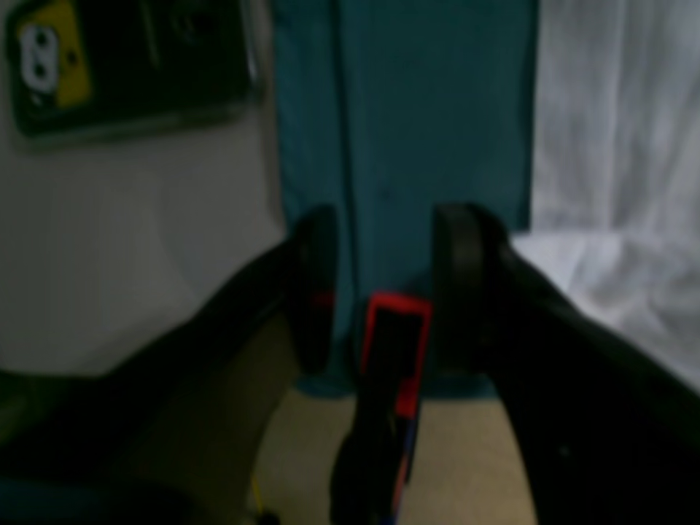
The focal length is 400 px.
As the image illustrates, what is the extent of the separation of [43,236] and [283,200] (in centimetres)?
16.4

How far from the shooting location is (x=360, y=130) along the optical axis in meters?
0.173

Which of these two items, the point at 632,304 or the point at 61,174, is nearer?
the point at 632,304

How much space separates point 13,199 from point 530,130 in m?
0.295

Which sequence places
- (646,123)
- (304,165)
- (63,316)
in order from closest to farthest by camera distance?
(646,123) → (304,165) → (63,316)

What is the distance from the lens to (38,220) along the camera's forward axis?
0.256 metres

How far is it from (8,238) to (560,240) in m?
0.316

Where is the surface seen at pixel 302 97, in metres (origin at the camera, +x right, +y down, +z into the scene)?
(-0.020, -0.073, 0.180)

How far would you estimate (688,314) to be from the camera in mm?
134

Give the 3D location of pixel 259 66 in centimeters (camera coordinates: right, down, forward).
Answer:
(-4.0, -8.7, 18.4)

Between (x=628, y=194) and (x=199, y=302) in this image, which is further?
(x=199, y=302)

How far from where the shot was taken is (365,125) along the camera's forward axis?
172 millimetres

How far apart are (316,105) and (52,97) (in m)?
0.139

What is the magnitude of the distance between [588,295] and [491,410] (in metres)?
0.068

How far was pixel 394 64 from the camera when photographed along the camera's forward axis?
0.538 feet

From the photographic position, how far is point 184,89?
0.192 meters

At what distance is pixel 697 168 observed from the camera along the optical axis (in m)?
0.128

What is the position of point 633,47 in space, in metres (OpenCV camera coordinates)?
(0.101, -0.077, 0.130)

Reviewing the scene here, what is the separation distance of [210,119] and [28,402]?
235mm

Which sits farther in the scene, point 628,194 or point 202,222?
point 202,222

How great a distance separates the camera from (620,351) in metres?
0.057

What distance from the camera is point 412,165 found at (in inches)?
6.60

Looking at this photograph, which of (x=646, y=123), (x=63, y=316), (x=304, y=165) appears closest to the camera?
(x=646, y=123)
